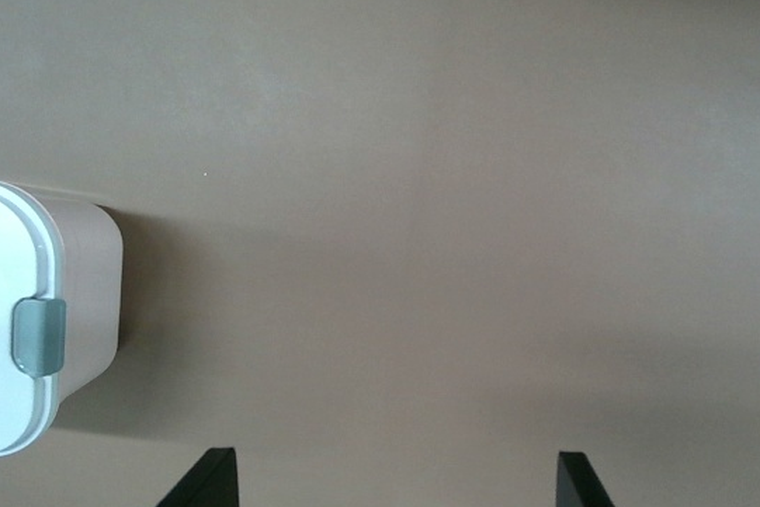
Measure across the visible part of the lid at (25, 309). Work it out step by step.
Actual span ≈ 21.8 cm
Edges: (25, 193), (25, 444)
Span in pixels = 444 - 193 = 251 px
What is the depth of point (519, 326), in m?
0.592
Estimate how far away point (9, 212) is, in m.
0.427
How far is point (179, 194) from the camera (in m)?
0.578
